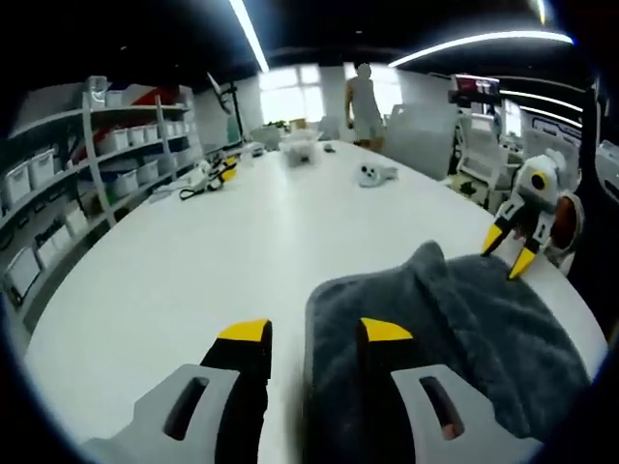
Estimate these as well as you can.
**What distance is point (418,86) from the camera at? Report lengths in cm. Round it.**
452 cm

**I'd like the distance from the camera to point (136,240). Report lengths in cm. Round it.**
40 cm

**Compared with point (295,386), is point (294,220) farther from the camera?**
yes

